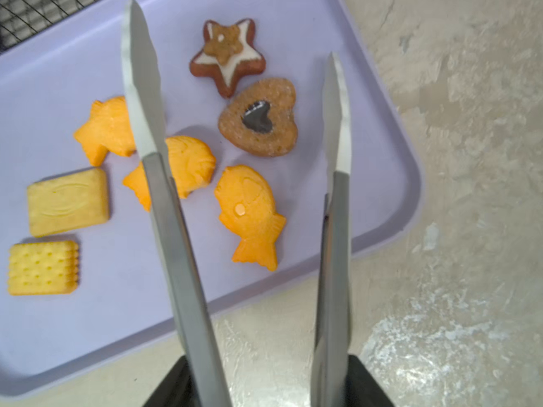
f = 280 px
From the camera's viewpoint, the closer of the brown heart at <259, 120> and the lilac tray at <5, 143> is the brown heart.
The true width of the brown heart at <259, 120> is 4.9 centimetres.
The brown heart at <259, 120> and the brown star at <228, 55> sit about 4.8 centimetres from each other.
